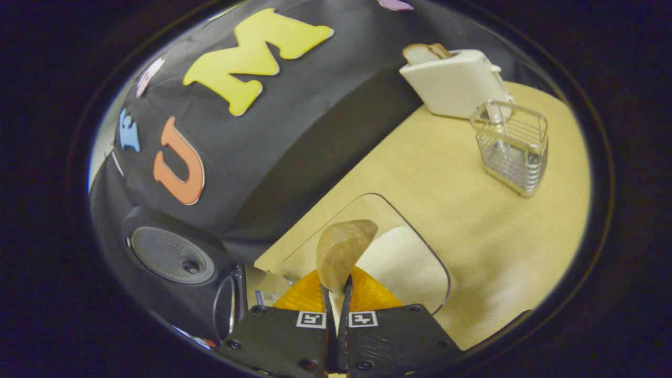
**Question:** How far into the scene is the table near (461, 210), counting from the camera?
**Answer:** about 19.1 centimeters

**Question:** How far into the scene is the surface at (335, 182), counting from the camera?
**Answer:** about 51.6 centimeters

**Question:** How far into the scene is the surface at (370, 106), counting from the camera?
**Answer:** about 36.6 centimeters

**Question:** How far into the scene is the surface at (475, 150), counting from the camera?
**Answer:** about 21.0 centimeters

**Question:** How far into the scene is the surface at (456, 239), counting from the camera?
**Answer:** about 17.9 centimeters

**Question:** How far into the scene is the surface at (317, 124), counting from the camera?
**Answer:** about 38.5 centimeters

